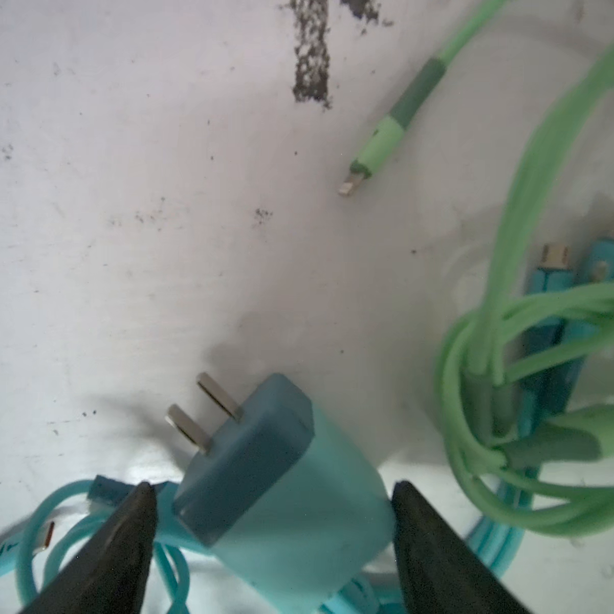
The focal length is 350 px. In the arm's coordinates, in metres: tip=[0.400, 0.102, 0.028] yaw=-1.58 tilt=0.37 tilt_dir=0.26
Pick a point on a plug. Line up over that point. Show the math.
Plug: pixel (282, 502)
Going straight down, the gripper lands at: (272, 498)
Error right in the picture ≈ 0.004 m
Error up in the picture ≈ 0.008 m
Picture right, in the arm's axes = (cos(yaw), sin(yaw)) = (cos(-1.58), sin(-1.58)) = (-0.009, -1.000)
Picture up, in the arm's axes = (-sin(yaw), cos(yaw)) = (1.000, -0.009)
Move = error right × picture right + error up × picture up = 0.004 × (-0.009, -1.000) + 0.008 × (1.000, -0.009) = (0.008, -0.004) m
Target = tip + move = (0.400, 0.102) + (0.008, -0.004) = (0.408, 0.098) m
Length of the move = √(0.008² + (-0.004)²) = 0.009 m
Lined up already (within 0.02 m)? 0.009 < 0.02, so yes
